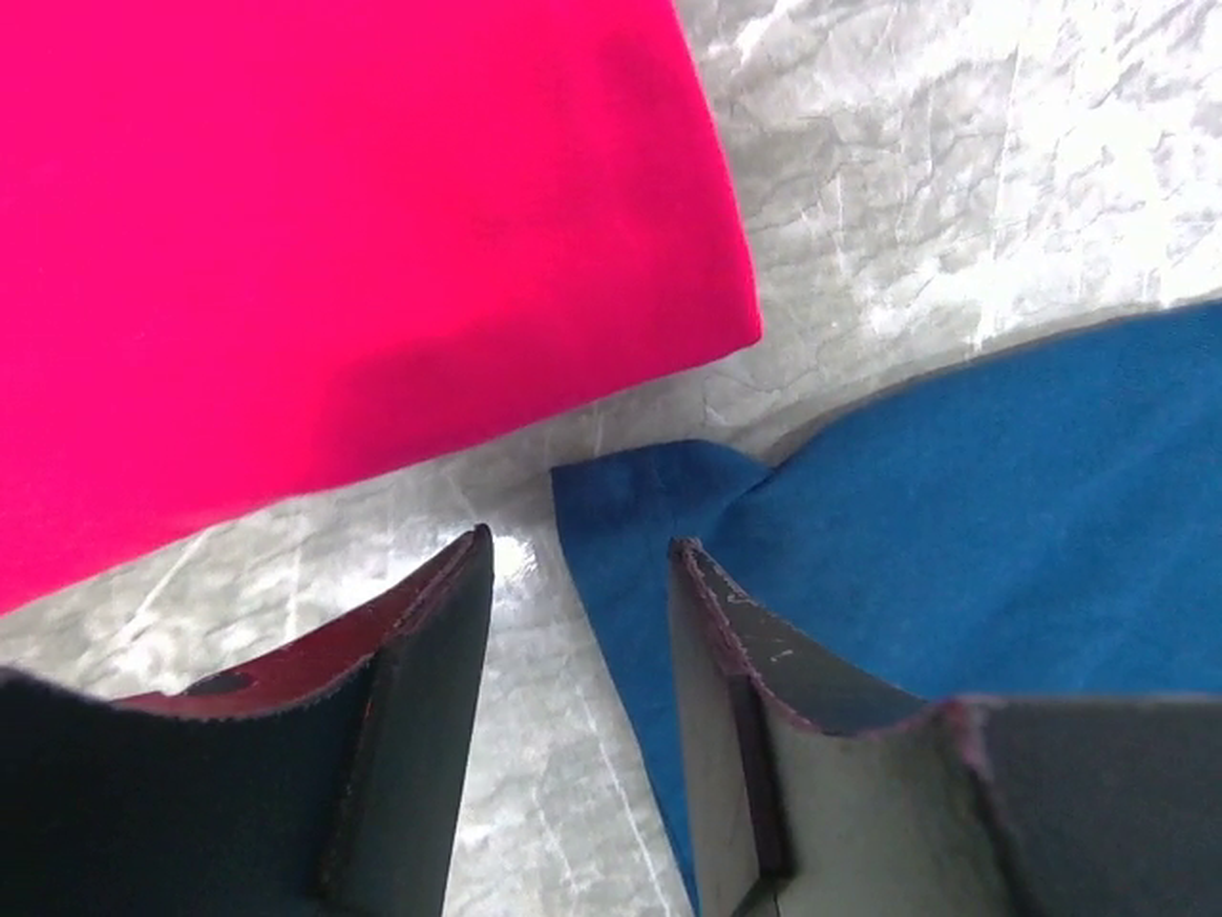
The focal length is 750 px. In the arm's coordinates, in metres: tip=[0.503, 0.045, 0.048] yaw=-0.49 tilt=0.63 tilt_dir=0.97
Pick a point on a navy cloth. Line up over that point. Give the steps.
Navy cloth: at (999, 530)
Spot straight below the gripper: (574, 505)
Offset right in the image ≈ 0.107 m
Offset up in the image ≈ -0.007 m
Image right, in the arm's axes = (cos(yaw), sin(yaw)) = (cos(-0.49), sin(-0.49)) = (0.882, -0.471)
Image up, in the arm's axes = (-sin(yaw), cos(yaw)) = (0.471, 0.882)
Move = offset right * image right + offset up * image up = 0.107 * (0.882, -0.471) + (-0.007) * (0.471, 0.882) = (0.091, -0.057) m
New position = tip + move = (0.503, 0.045) + (0.091, -0.057) = (0.594, -0.012) m
Distance to move = sqrt(0.091^2 + (-0.057)^2) = 0.107 m
Already lined up (within 0.02 m)? 0.107 >= 0.02, so no
